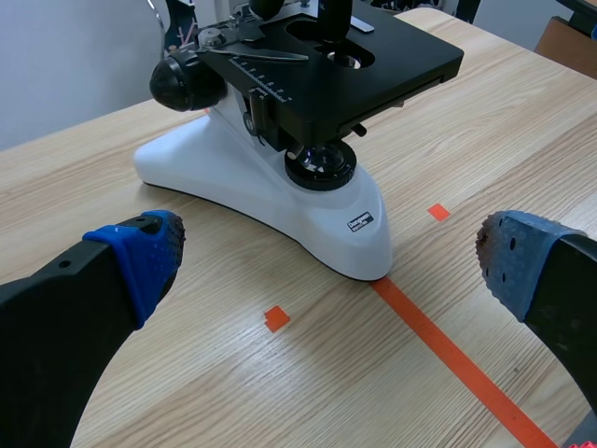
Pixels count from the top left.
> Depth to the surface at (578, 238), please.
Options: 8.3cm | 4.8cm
8.3cm
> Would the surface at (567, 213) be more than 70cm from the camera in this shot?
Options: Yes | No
No
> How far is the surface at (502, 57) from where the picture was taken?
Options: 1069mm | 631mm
631mm
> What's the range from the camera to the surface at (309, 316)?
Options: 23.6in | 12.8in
12.8in
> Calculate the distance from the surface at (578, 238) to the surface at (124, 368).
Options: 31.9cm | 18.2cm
31.9cm
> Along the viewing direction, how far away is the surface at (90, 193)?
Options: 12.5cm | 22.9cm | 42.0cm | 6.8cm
42.0cm
